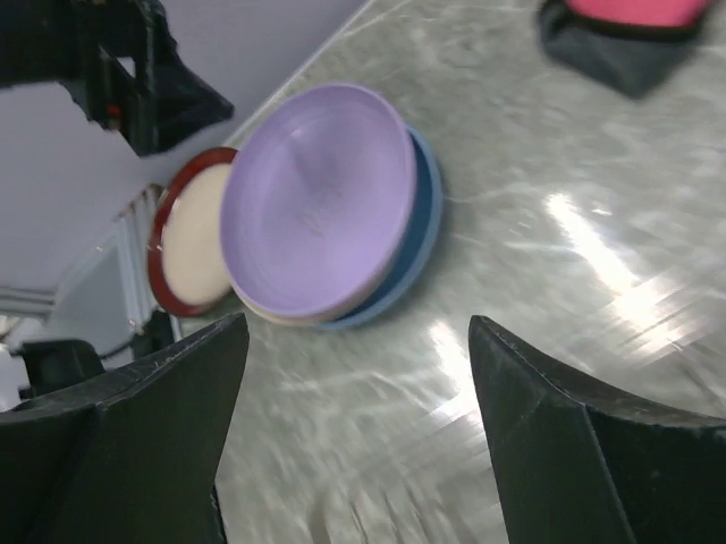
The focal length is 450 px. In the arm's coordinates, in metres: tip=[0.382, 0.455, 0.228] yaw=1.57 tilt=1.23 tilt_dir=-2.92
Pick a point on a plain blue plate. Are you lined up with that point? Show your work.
Plain blue plate: pixel (424, 223)
Going straight down, the gripper lands at: (517, 367)
Error right in the picture ≈ -0.051 m
Error up in the picture ≈ 0.107 m
Picture right, in the arm's axes = (cos(yaw), sin(yaw)) = (cos(1.57), sin(1.57)) = (0.001, 1.000)
Picture up, in the arm's axes = (-sin(yaw), cos(yaw)) = (-1.000, 0.001)
Move = error right × picture right + error up × picture up = -0.051 × (0.001, 1.000) + 0.107 × (-1.000, 0.001) = (-0.107, -0.051) m
Target = tip + move = (0.382, 0.455) + (-0.107, -0.051) = (0.275, 0.404) m
Length of the move = √((-0.107)² + (-0.051)²) = 0.119 m
Lined up (within 0.02 m)? 0.119 ≥ 0.02, so no
